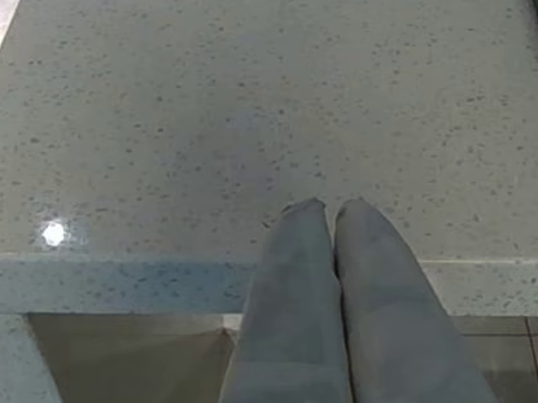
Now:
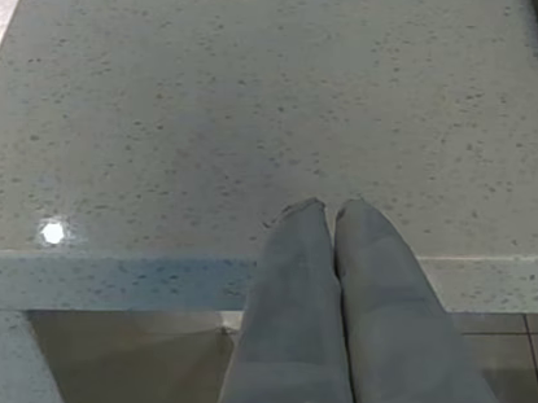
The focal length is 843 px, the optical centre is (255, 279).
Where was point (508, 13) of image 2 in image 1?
[509, 15]
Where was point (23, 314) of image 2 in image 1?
[23, 316]
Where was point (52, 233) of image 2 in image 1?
[52, 236]
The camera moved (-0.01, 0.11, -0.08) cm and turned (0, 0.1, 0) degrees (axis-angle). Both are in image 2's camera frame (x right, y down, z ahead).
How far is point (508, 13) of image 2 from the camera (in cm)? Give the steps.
Same point in image 1: (509, 15)
Lens distortion: small
With the camera's turn undone = (509, 15) rotated by (0, -0.1, 0) degrees = (507, 15)
Parallax in y = 15 − 13 = 2 px, too small to triangulate
Depth by eye ≈ 48.3 cm
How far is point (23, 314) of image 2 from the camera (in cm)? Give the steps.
Same point in image 1: (23, 316)
Lens distortion: small
With the camera's turn undone = (23, 316) rotated by (0, -0.1, 0) degrees = (21, 316)
Parallax in x = 21 − 23 = -2 px, too small to triangulate
Depth by eye ≈ 40.5 cm
